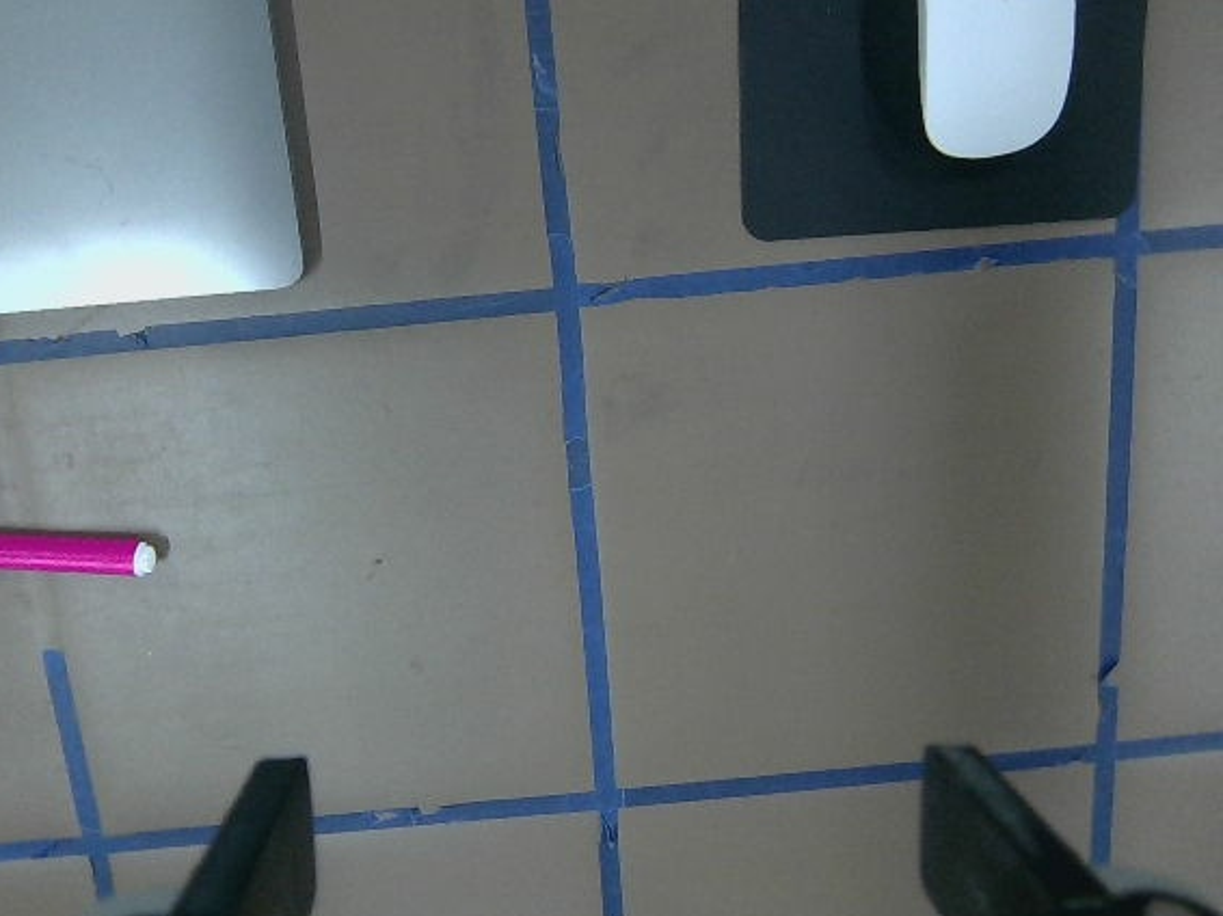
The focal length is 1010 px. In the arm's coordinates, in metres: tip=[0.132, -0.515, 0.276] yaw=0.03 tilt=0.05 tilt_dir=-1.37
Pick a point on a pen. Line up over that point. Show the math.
Pen: at (3, 547)
Spot straight below the gripper: (559, 444)
Error right in the picture ≈ -0.242 m
Error up in the picture ≈ -0.039 m
Picture right, in the arm's axes = (cos(yaw), sin(yaw)) = (cos(0.03), sin(0.03)) = (1.000, 0.030)
Picture up, in the arm's axes = (-sin(yaw), cos(yaw)) = (-0.030, 1.000)
Move = error right × picture right + error up × picture up = -0.242 × (1.000, 0.030) + (-0.039) × (-0.030, 1.000) = (-0.241, -0.046) m
New position = tip + move = (0.132, -0.515) + (-0.241, -0.046) = (-0.109, -0.561) m
Distance to move = √((-0.241)² + (-0.046)²) = 0.245 m
Already lined up (within 0.02 m)? 0.245 ≥ 0.02, so no
